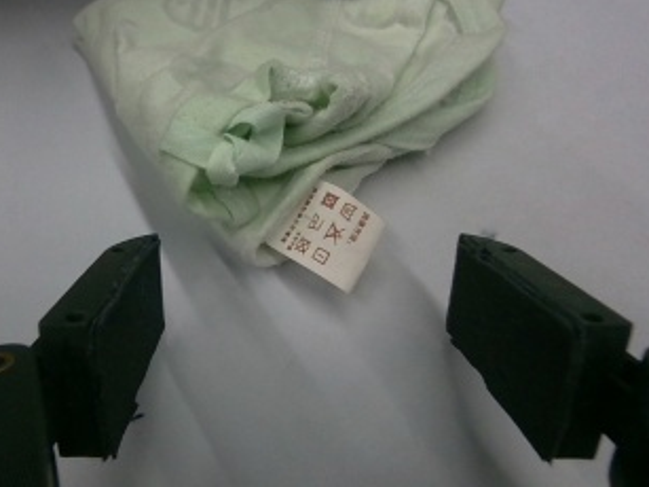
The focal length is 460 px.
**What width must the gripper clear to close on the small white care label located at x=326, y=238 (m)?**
Something like 0.023 metres.

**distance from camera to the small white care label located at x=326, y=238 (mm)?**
The depth is 122 millimetres.

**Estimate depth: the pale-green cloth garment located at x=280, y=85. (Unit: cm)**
The camera is 12.1 centimetres from the pale-green cloth garment located at x=280, y=85.

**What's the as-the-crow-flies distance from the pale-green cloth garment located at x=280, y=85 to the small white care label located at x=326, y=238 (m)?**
My estimate is 0.042 metres.

